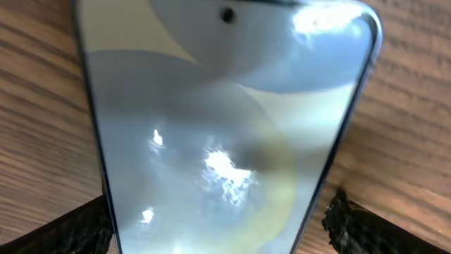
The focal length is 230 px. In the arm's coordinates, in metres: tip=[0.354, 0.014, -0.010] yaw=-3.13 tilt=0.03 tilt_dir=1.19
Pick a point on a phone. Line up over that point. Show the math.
Phone: at (224, 78)
Where the gripper would land: (223, 208)
Offset right in the image ~ 0.000 m
Offset up in the image ~ 0.055 m
Image right, in the arm's axes = (cos(yaw), sin(yaw)) = (cos(-3.13), sin(-3.13)) = (-1.000, -0.012)
Image up, in the arm's axes = (-sin(yaw), cos(yaw)) = (0.012, -1.000)
Move = offset right * image right + offset up * image up = 0.000 * (-1.000, -0.012) + 0.055 * (0.012, -1.000) = (0.001, -0.055) m
Goal = tip + move = (0.354, 0.014) + (0.001, -0.055) = (0.355, -0.041) m
Length of the move = sqrt(0.001**2 + (-0.055)**2) = 0.055 m
Lined up before moving (within 0.02 m)? 0.055 >= 0.02, so no
